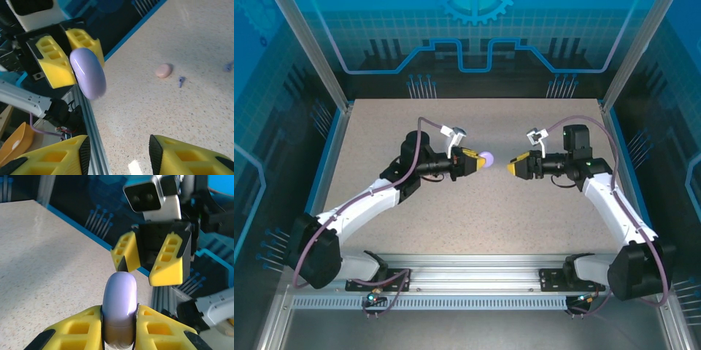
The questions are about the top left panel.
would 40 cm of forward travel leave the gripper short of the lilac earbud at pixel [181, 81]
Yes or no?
No
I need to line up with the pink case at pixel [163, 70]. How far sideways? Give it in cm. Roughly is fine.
Right 14 cm
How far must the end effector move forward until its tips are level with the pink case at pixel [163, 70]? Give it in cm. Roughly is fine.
About 35 cm
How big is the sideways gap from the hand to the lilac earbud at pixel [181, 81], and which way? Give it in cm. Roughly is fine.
Right 17 cm
